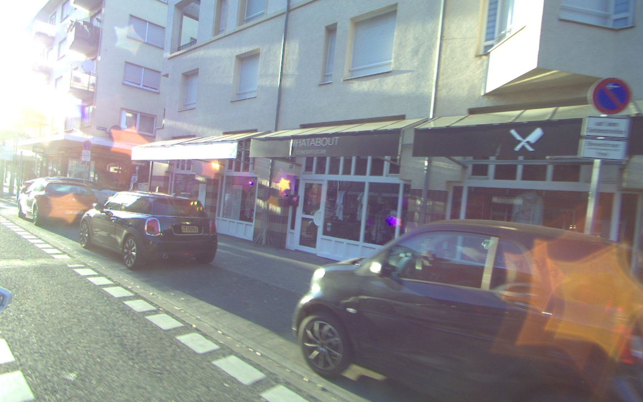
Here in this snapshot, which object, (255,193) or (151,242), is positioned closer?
(151,242)

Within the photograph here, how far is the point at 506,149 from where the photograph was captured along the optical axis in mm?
5389

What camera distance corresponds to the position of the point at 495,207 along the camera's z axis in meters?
12.4

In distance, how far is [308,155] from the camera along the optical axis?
8020mm

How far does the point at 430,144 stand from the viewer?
6130mm

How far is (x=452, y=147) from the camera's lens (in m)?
5.89

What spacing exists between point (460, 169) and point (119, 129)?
23243 millimetres

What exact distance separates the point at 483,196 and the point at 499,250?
9.20 m

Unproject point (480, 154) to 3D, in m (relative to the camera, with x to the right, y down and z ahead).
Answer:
(2.67, -0.90, 5.61)

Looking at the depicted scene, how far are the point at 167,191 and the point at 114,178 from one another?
9.95m

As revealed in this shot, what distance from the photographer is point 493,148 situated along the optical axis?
5456mm

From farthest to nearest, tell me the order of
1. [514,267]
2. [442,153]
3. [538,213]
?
[538,213] > [442,153] > [514,267]

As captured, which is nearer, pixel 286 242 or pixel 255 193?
pixel 286 242

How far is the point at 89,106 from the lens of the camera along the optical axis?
22.5 metres

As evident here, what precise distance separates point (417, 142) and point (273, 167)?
5408 mm

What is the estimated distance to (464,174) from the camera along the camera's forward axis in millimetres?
7127

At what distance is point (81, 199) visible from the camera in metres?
10.9

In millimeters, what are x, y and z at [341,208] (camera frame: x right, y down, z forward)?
(529, -31, 9359)

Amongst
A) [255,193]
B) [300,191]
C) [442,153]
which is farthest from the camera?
[255,193]

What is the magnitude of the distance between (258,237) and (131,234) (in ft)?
16.3

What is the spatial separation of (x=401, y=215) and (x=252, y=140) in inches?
199

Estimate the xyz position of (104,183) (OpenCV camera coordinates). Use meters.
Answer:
(-17.22, -1.99, 26.09)

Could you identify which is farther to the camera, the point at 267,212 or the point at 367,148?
the point at 267,212
